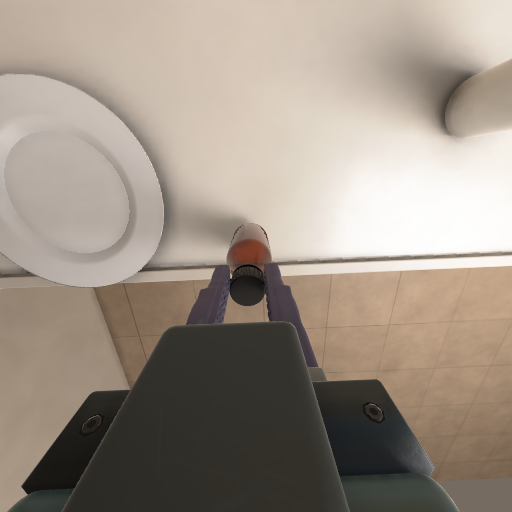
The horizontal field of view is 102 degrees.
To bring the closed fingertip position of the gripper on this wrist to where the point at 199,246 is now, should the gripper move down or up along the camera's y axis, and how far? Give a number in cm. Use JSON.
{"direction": "up", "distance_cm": 2.9}

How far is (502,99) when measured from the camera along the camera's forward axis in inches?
7.74

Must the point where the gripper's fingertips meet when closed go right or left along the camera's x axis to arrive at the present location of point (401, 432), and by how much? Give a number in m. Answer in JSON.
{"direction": "right", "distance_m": 0.039}

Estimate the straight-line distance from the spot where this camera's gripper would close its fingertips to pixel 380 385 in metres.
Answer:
0.121

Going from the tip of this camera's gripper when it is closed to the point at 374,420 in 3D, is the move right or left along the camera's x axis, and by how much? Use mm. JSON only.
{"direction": "right", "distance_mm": 35}

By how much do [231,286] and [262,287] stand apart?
0.024 meters

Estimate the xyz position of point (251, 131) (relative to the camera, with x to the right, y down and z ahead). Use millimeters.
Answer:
(-6, -156, 260)

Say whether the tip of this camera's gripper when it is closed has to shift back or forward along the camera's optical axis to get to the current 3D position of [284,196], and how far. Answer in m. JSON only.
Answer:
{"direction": "forward", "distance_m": 0.121}

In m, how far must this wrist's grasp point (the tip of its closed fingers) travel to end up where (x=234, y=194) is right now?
0.156

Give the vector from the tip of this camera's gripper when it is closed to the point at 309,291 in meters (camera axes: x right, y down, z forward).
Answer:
(0.364, 0.223, 1.212)

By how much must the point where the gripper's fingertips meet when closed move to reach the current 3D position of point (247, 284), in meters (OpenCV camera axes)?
(0.001, 0.007, -0.012)

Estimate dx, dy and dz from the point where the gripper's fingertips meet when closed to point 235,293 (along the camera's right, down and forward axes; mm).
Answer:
(-9, 15, -9)

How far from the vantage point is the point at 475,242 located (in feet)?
1.044

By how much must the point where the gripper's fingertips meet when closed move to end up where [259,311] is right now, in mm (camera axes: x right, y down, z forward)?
(31, 369, 1260)

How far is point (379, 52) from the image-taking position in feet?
0.769

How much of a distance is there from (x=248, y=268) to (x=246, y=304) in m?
0.028

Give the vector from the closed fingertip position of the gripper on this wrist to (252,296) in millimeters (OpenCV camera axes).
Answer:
(4, 17, -8)

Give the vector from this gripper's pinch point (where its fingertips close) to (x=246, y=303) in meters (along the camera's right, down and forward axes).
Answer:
(0.000, 0.023, -0.006)

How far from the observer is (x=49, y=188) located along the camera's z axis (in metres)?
0.274

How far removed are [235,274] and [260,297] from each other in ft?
0.087
